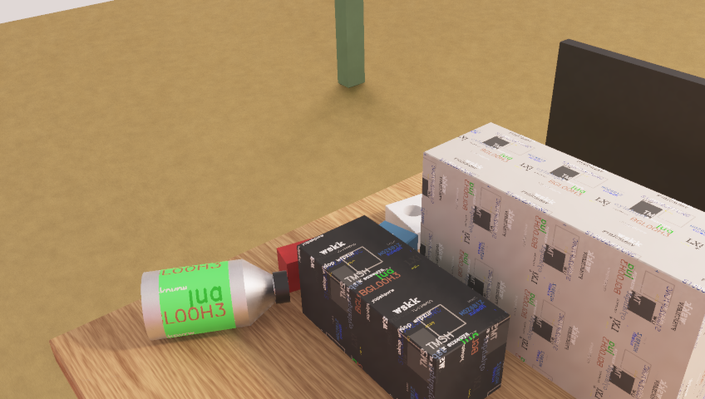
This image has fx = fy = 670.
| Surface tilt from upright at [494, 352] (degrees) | 0 deg |
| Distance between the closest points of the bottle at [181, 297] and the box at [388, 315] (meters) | 0.011 m |
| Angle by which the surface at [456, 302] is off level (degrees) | 0 deg |
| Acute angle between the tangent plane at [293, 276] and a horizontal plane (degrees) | 90 deg |
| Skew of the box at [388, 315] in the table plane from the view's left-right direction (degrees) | 53 deg |
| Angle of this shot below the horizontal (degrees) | 32 deg |
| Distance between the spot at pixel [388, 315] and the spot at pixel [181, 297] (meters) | 0.189 m |
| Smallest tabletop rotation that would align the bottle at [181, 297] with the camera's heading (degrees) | 80 deg |
